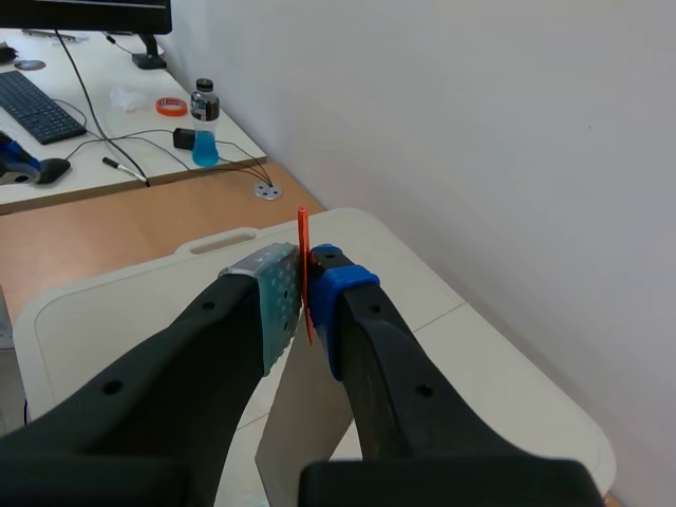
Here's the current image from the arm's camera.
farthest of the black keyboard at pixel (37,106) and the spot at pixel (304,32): the black keyboard at pixel (37,106)
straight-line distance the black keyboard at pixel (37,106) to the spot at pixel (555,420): 1414 mm
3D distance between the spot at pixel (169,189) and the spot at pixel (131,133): 270 mm
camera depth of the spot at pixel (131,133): 1149 mm
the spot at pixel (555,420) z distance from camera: 511 mm
